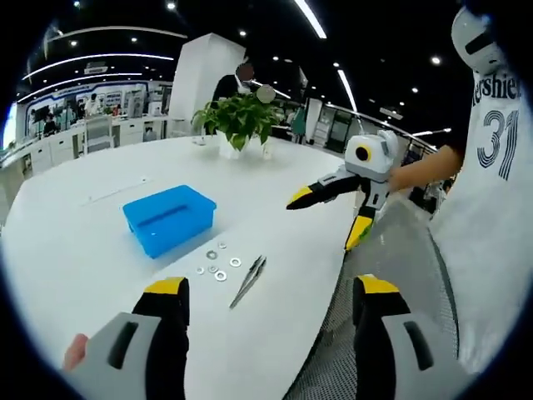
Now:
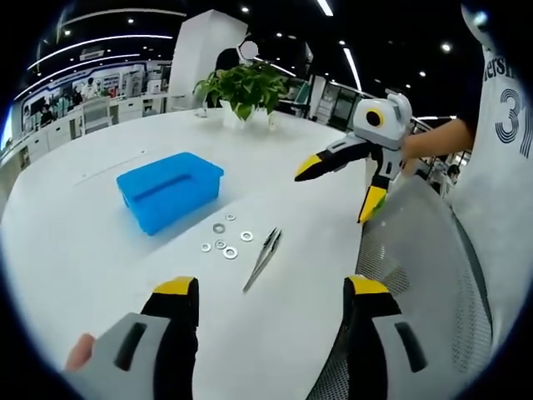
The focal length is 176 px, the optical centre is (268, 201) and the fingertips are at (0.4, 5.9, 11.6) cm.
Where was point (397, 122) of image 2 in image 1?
[385, 157]
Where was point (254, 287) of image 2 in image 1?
[239, 305]
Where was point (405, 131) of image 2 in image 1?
[392, 163]
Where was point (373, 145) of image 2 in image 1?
[361, 178]
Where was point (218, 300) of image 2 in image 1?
[208, 315]
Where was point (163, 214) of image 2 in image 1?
[164, 240]
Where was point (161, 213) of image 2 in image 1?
[162, 240]
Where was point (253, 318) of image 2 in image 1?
[238, 332]
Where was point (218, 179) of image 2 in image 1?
[212, 212]
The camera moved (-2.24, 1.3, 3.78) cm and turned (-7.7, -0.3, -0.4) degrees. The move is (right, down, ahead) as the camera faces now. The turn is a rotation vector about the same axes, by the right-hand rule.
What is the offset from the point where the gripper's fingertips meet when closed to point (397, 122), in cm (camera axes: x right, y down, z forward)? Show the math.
Same point in image 1: (385, 157)
Lens distortion: too large to triangulate
Depth by eye ~ 17.0 cm
Right of the camera ~ 17.2 cm
Down from the camera ~ -10.4 cm
Offset = (right, down, depth) - fingertips = (17.2, -10.4, 17.0) - (0.4, 5.9, 11.6) = (16.8, -16.3, 5.4) cm
Would the fingertips close on that exact spot? no
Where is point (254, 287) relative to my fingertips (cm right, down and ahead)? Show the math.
Same point in image 1: (239, 305)
Lens distortion: too large to triangulate
Depth by eye ~ 19.1 cm
Right of the camera ~ -1.8 cm
Down from the camera ~ 10.3 cm
Offset = (right, down, depth) - fingertips = (-1.8, 10.3, 19.1) - (0.4, 5.9, 11.6) = (-2.2, 4.4, 7.5) cm
Would the fingertips close on that exact spot? no
